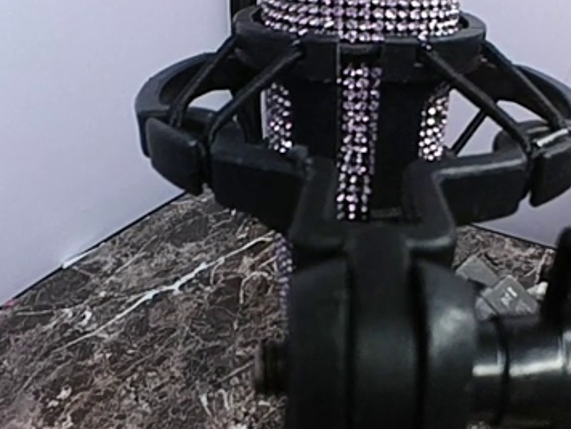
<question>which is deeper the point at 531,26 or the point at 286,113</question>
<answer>The point at 531,26.</answer>
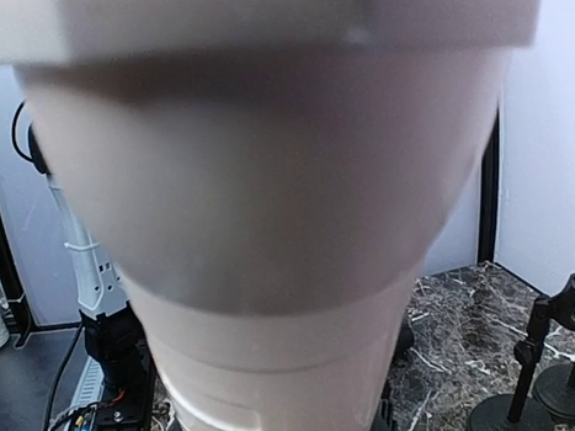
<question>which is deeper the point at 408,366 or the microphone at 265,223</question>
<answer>The point at 408,366.</answer>
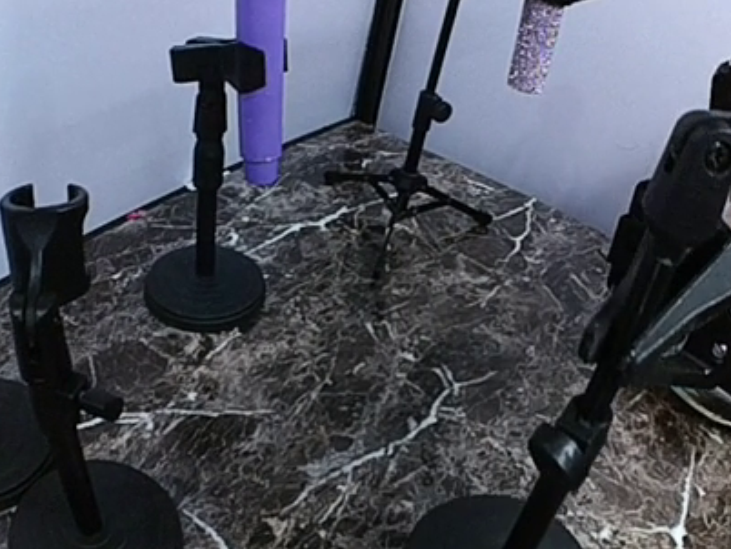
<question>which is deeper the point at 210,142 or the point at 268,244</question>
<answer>The point at 268,244.</answer>
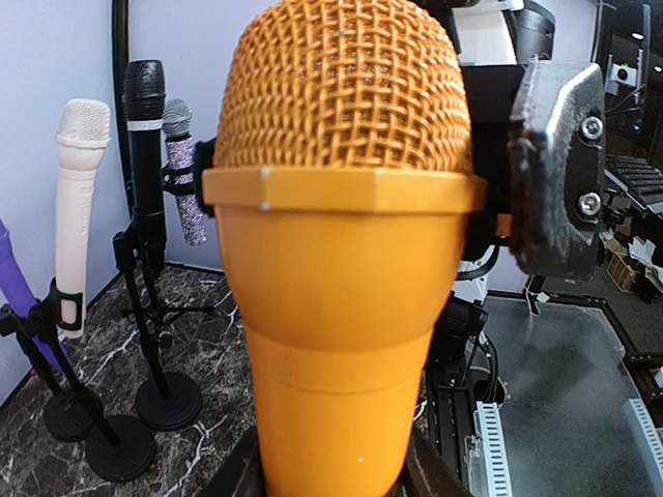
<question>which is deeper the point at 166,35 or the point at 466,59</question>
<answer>The point at 166,35.</answer>
